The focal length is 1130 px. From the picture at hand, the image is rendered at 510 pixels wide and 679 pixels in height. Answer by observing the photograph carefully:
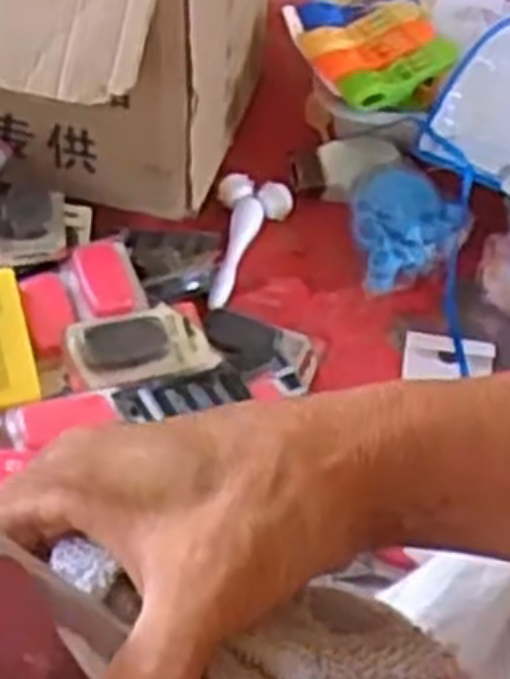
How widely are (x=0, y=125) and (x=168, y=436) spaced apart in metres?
0.73

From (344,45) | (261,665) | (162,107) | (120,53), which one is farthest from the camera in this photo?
(344,45)

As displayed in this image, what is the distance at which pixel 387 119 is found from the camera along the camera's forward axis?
101.2cm

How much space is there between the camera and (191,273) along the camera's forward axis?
941 millimetres

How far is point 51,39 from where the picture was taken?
31.60 inches

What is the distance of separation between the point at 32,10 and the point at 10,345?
246mm

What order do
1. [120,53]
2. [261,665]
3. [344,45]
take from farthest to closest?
[344,45] → [120,53] → [261,665]

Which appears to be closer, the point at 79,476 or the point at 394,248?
the point at 79,476

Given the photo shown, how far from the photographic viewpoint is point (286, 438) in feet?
0.98

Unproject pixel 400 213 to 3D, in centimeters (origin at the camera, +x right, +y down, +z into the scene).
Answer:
(12.4, -10.9, 98.0)

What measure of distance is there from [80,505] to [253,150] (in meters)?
0.82

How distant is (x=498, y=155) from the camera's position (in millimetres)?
962

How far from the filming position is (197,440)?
299 mm

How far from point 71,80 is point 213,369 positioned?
0.796 feet

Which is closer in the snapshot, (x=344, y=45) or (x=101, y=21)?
(x=101, y=21)

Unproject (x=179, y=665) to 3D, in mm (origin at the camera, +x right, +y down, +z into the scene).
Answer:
(-18, 76, 270)

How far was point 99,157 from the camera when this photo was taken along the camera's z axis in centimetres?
94.8

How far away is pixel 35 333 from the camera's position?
0.85 metres

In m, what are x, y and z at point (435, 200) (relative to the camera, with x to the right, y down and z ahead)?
(0.155, -0.121, 0.990)

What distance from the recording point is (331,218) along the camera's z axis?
1015 mm

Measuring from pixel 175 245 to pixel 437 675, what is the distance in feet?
2.27

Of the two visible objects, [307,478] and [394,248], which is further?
[394,248]

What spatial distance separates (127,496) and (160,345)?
567 millimetres
